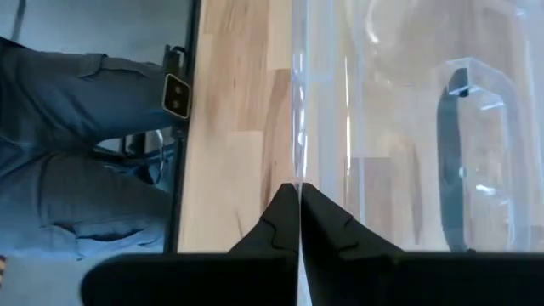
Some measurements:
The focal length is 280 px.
Operator: Could you estimate how far the surface at <172, 179> is from the camera? Reply in plain English.
Robot: 31.8 cm, roughly.
Operator: Okay, the surface at <445, 25> versus the surface at <135, 223>: which one's closer to the camera? Reply in plain English.
Robot: That's the surface at <445, 25>.
Operator: Is it the surface at <451, 242> or the surface at <371, 93> that's farther from the camera? Reply in plain English.
Robot: I'd go with the surface at <371, 93>.
Operator: For this image, determine the depth of the surface at <314, 105>. Reply in plain English.
Robot: The surface at <314, 105> sits about 29.3 cm away.
Operator: How far is the surface at <208, 80> from me, looking through this camera? Reply in plain English.
Robot: Estimated at 34.1 cm.
Operator: Estimate how far the surface at <135, 223> lies from the surface at <451, 242> in the physical scene. Reply in plain English.
Robot: roughly 55.6 cm
Operator: How far is the surface at <314, 105> to the surface at <208, 80>? Reply in plain English.
Robot: The distance is about 13.9 cm.
